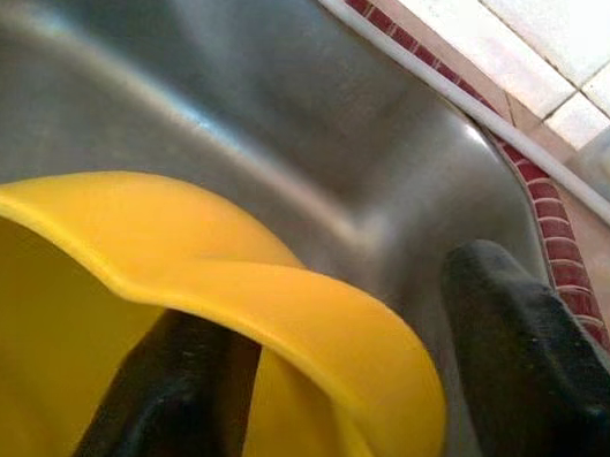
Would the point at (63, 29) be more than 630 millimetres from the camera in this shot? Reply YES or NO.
NO.
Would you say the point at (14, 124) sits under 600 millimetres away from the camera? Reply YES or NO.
YES.
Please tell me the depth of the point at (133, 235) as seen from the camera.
73 millimetres.
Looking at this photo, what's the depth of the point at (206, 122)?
359 millimetres.
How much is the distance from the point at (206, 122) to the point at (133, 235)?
302 millimetres.
